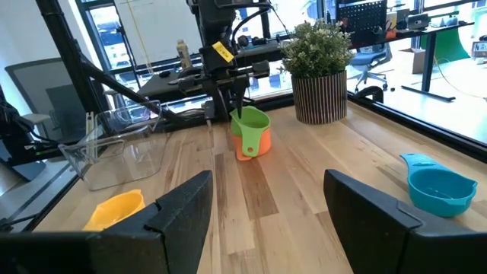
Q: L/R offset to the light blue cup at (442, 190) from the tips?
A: Right: 23.7 cm
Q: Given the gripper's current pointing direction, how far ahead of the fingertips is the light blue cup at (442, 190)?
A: Approx. 17.3 cm
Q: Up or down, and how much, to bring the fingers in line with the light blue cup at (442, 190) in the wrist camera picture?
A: Down: 11.6 cm
